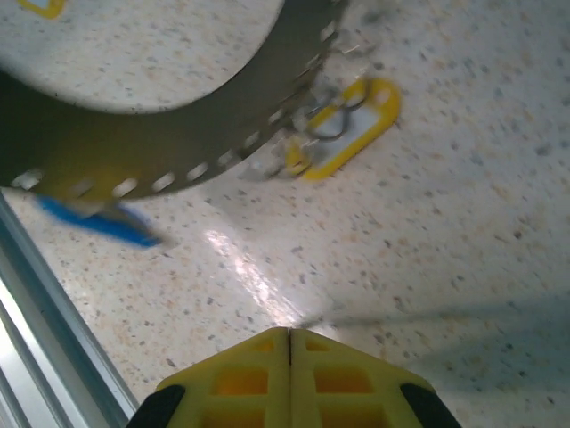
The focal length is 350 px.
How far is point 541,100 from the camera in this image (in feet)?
0.359

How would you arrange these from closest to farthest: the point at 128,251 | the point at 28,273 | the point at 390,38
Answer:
the point at 390,38, the point at 128,251, the point at 28,273

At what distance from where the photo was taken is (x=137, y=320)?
0.566ft

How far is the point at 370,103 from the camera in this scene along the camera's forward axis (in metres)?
0.131

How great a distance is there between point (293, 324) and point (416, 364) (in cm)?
4.7

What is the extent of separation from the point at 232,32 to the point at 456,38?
0.313 feet

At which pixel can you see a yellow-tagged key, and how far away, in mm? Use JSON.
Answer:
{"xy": [349, 120], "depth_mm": 134}

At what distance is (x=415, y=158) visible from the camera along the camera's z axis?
0.124 meters

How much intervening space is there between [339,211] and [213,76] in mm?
89

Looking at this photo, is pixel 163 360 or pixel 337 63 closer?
pixel 337 63

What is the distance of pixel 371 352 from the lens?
0.126 m

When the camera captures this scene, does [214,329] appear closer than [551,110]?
No

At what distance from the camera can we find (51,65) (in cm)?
21.3

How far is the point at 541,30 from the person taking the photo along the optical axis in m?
0.110

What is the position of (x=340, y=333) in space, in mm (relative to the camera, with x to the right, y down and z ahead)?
(20, 43, 131)

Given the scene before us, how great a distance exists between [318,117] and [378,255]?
0.194ft

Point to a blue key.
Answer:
(102, 221)

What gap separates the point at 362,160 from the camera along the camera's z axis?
132mm

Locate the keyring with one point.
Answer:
(178, 134)

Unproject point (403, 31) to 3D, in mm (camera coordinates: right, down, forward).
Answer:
(43, -69, 128)
